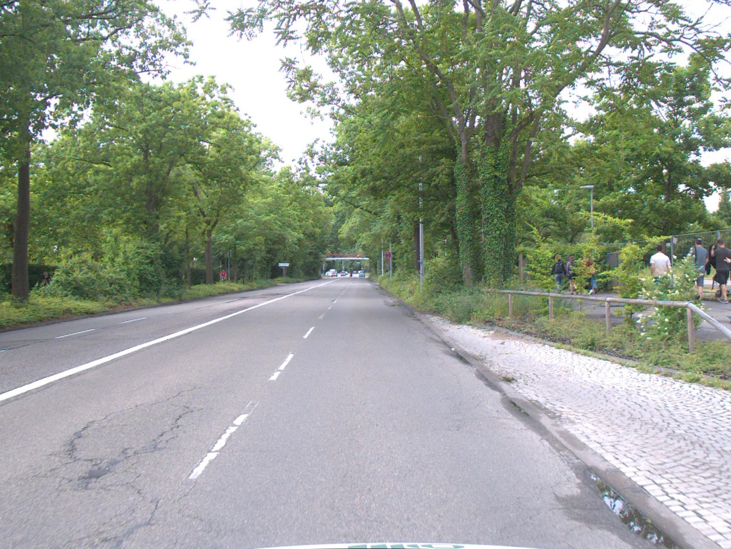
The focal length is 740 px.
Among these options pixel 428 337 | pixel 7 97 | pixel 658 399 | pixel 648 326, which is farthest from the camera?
pixel 7 97

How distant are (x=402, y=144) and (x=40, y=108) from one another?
12.2m

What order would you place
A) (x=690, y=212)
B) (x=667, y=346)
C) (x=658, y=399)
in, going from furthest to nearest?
1. (x=690, y=212)
2. (x=667, y=346)
3. (x=658, y=399)

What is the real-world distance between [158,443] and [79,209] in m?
38.6

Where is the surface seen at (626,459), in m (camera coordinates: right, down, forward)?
(2.03, 1.37, 5.74)

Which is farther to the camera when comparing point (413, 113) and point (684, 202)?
point (684, 202)

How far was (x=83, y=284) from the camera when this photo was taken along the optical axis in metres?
30.5

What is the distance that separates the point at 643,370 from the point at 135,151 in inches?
1376

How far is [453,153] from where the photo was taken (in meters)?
24.9

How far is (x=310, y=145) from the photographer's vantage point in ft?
137

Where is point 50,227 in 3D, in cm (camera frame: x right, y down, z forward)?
(-1759, -252, 4130)

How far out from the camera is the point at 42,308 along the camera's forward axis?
25208 mm

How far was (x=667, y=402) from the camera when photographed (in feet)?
25.4

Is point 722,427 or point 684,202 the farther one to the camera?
point 684,202

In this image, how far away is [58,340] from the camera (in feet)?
55.9

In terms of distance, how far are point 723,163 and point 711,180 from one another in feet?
4.60

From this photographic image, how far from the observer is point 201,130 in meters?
40.7

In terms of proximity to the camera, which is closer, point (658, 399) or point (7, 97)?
point (658, 399)

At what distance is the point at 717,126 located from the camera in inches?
1298

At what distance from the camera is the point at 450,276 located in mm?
25577

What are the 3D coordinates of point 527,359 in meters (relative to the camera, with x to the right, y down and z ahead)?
(2.54, 1.27, 11.54)

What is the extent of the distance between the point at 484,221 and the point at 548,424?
1519cm

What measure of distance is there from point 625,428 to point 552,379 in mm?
2974
